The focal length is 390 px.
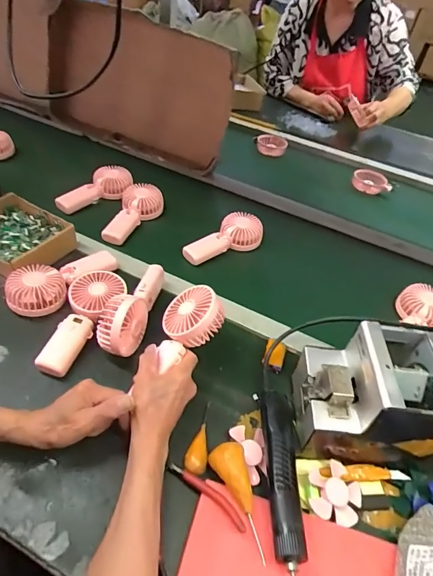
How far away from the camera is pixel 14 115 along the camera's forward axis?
3.631 ft

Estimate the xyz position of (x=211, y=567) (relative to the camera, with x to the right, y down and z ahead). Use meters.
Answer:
(-0.005, 0.288, 0.406)

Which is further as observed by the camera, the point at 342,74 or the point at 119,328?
the point at 342,74

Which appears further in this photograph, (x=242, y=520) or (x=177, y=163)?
(x=177, y=163)

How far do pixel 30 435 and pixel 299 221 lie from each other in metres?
0.713

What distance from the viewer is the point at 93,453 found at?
0.486 m

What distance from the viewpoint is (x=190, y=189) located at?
98.0cm

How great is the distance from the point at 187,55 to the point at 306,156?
1.373ft

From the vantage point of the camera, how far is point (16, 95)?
1.122 meters

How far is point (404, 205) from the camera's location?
1.053 metres

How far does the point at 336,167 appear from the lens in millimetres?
1081

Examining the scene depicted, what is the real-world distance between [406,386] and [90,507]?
1.304 ft

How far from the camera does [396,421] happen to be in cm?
43.3

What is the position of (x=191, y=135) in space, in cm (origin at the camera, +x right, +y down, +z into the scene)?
(-8.4, -51.7, 133.2)

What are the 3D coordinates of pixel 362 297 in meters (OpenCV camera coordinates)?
(0.342, 0.023, 0.925)

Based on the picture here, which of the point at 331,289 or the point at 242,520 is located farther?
the point at 331,289

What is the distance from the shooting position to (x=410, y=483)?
0.499m

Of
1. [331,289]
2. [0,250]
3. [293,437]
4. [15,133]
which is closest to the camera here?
[293,437]

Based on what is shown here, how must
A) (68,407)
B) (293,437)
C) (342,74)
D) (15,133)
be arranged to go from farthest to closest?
(342,74), (15,133), (293,437), (68,407)

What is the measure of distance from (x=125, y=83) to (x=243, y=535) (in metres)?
1.231

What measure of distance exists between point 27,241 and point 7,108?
2.130 ft

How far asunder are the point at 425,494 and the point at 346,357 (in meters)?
0.186

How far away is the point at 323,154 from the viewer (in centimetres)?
114.1
